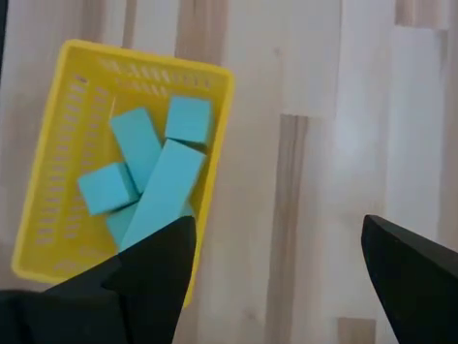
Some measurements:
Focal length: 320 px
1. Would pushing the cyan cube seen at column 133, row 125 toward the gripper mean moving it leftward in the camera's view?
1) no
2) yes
1
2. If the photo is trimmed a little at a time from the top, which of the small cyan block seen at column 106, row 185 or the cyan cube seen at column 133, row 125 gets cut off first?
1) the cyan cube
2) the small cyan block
1
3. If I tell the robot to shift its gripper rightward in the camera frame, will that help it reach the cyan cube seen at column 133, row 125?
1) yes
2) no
2
